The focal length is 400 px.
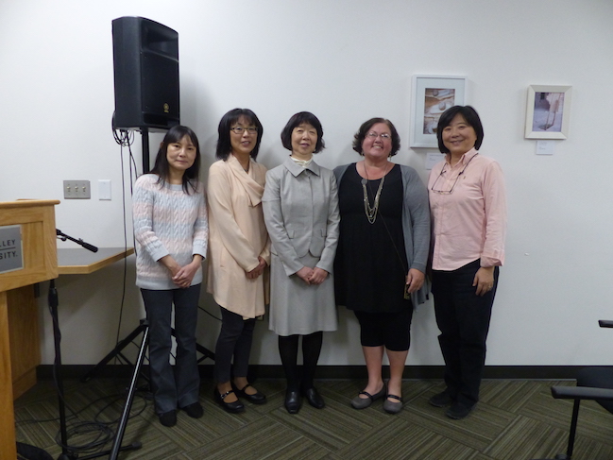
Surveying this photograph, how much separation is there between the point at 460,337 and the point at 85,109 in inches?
94.6

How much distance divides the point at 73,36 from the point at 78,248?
118cm

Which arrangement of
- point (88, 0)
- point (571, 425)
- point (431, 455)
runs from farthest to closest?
point (88, 0) > point (431, 455) > point (571, 425)

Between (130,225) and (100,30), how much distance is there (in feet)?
3.59

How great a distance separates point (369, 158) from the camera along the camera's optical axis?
2.06 m

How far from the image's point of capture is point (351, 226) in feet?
6.68

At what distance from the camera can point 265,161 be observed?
2320 millimetres

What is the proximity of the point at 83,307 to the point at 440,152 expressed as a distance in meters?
2.28

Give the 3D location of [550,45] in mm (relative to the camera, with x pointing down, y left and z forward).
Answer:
(-1051, -1391, 2275)

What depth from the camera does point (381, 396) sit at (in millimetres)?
2199

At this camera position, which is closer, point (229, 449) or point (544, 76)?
point (229, 449)

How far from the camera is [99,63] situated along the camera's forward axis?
224cm

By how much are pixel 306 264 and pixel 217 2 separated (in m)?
1.53

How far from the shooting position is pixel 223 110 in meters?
2.28

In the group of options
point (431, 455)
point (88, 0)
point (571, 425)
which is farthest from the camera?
point (88, 0)

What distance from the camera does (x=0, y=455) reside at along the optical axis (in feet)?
4.17

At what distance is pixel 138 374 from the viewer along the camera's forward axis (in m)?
1.85

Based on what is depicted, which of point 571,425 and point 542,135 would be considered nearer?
point 571,425

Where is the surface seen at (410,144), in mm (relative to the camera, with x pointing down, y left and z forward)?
(-492, -601, 2305)

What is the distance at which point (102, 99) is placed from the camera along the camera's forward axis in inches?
89.4

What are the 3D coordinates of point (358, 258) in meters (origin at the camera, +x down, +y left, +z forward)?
(0.14, -0.26, 2.03)

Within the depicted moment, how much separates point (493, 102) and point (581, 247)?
1.02 meters

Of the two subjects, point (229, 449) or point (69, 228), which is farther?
point (69, 228)
